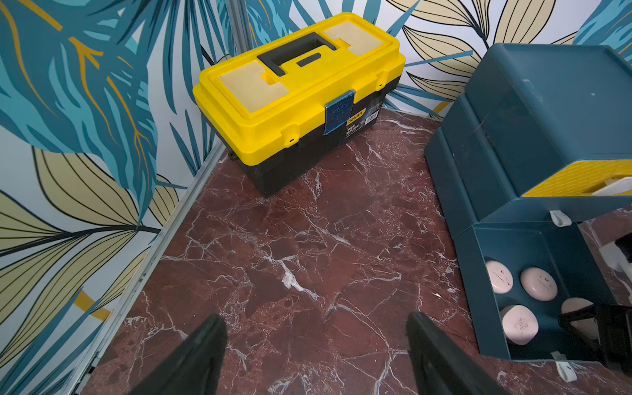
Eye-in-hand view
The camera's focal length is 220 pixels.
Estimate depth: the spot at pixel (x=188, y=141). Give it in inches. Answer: 18.4in from the camera.
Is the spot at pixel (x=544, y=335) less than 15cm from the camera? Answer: nope
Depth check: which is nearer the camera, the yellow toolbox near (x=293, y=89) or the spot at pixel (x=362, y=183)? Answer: That's the yellow toolbox near (x=293, y=89).
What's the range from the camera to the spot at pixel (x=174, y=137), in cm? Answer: I'd estimate 43.0cm.
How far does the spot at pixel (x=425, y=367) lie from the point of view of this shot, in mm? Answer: Approximately 81mm.
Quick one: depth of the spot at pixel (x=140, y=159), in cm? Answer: About 36.8cm from the camera.
